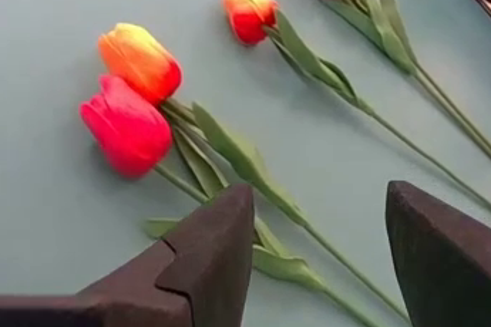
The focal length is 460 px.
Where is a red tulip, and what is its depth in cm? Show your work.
Location: (127, 125)
Edges: (94, 97), (158, 161)
Size in pixels = sqrt((158 - 94)^2 + (161 - 97)^2) = 91 px
Physical size ≈ 4.2 cm
Distance from the camera = focal length * physical size / size in pixels = 460 * 4.2 / 91 = 21.2 cm
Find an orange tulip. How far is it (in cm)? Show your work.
Location: (140, 61)
Edges: (110, 33), (171, 94)
Size in pixels = sqrt((171 - 110)^2 + (94 - 33)^2) = 86 px
Physical size ≈ 4.2 cm
Distance from the camera = focal length * physical size / size in pixels = 460 * 4.2 / 86 = 22.5 cm
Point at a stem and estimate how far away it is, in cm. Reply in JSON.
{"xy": [326, 290], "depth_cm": 25.5}
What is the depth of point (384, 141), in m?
0.361
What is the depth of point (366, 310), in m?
0.269
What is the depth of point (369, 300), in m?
0.274
